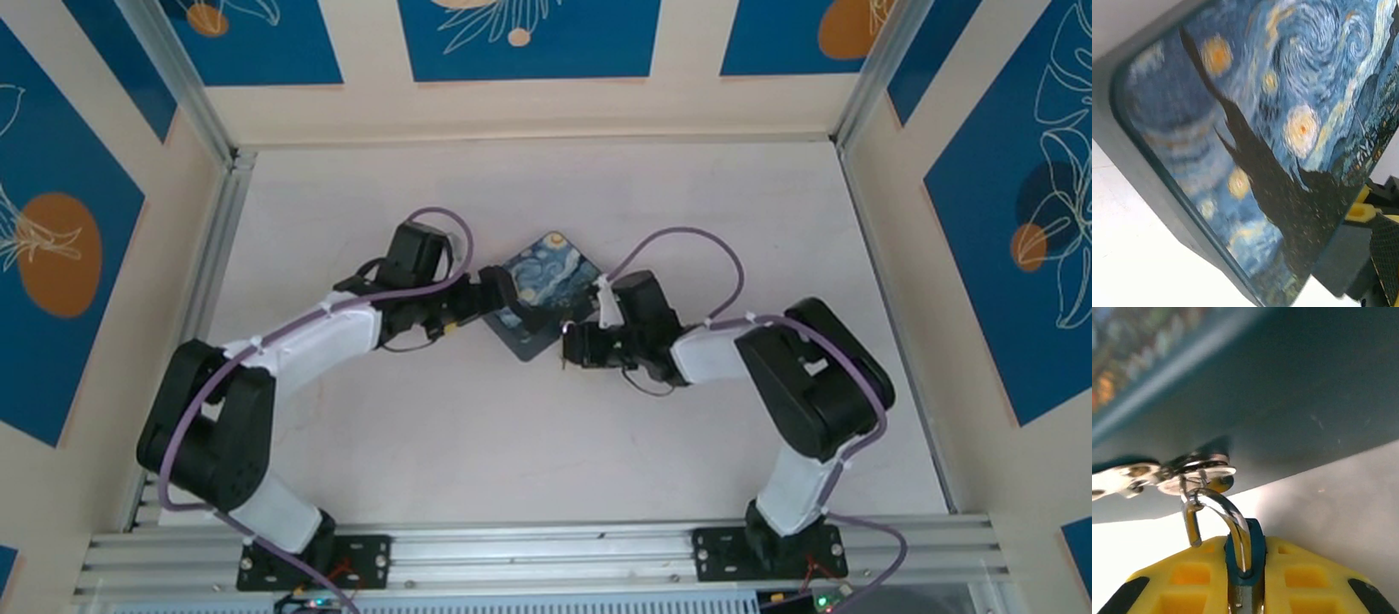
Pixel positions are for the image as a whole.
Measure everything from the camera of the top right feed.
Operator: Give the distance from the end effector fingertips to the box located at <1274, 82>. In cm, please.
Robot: 6
